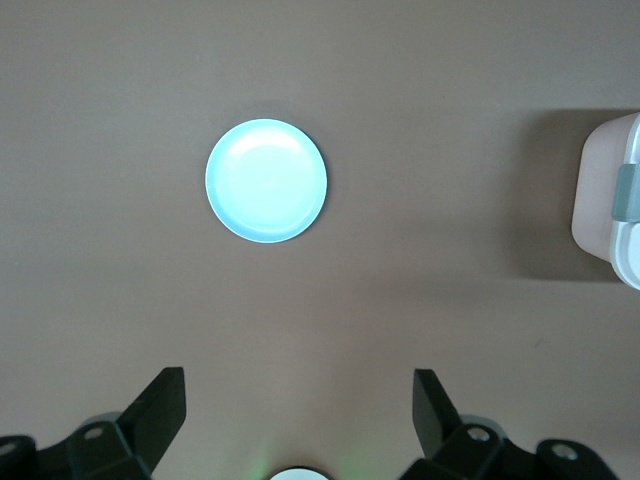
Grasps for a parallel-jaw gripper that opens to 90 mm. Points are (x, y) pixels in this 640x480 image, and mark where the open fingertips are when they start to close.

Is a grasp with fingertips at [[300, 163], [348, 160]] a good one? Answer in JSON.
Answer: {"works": false, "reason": "finger_hits_object"}

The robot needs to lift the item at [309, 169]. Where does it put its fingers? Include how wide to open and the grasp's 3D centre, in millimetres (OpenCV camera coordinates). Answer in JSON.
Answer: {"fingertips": [[251, 114], [261, 156]], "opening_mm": 62, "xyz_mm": [-101, -164, 586]}

